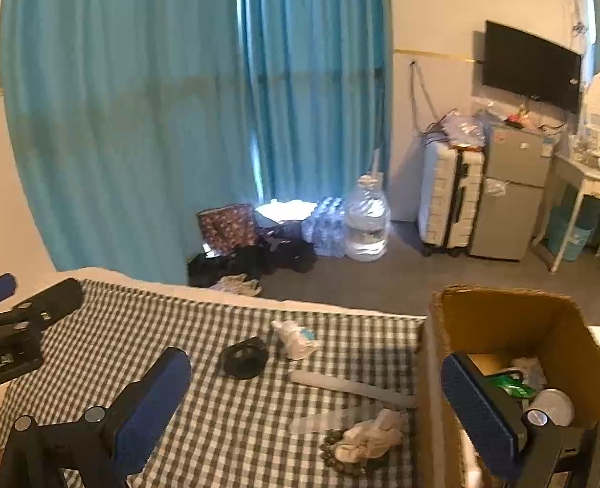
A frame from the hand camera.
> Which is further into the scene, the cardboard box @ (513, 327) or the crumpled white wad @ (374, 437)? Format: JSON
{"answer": "cardboard box"}
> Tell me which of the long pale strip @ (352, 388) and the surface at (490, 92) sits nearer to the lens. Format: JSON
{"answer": "long pale strip @ (352, 388)"}
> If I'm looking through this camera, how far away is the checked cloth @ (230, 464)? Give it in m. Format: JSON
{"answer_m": 0.307}
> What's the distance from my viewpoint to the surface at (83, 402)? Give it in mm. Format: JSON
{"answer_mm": 370}
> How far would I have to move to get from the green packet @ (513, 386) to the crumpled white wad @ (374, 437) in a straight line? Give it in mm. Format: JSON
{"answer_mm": 189}
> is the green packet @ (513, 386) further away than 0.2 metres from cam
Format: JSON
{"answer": true}
